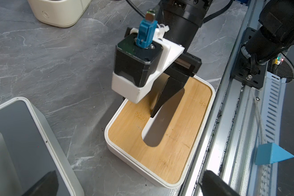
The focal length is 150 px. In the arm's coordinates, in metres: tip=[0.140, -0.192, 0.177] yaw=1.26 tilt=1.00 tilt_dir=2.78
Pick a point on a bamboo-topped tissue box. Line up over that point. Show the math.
Bamboo-topped tissue box: pixel (171, 146)
Where the gripper would land: (122, 184)
Offset right in the image ~ 0.067 m
Offset up in the image ~ 0.044 m
Image right, in the arm's axes = (cos(yaw), sin(yaw)) = (cos(1.26), sin(1.26)) = (0.306, 0.952)
Image up, in the arm's axes = (-sin(yaw), cos(yaw)) = (-0.952, 0.306)
Move = offset right * image right + offset up * image up = 0.067 * (0.306, 0.952) + 0.044 * (-0.952, 0.306) = (-0.021, 0.077) m
Goal = tip + move = (0.140, -0.192) + (-0.021, 0.077) = (0.119, -0.115) m
Distance to move = sqrt((-0.021)**2 + 0.077**2) = 0.080 m
Lined up to begin with (within 0.02 m)? 0.080 >= 0.02, so no
